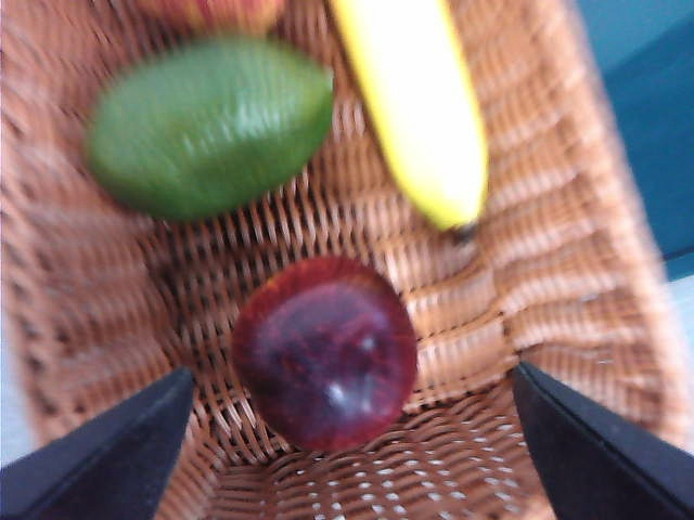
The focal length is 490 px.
Asked to hand over the left-hand one of the two as seen in the picture, which would you give, the green fruit at <208, 124> or the banana? Format: JSON

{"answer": "the green fruit"}

Suppose the camera were aimed squarely at the banana. Which way, right or left, should it pan to center the green fruit at <208, 124>? Format: JSON

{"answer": "left"}

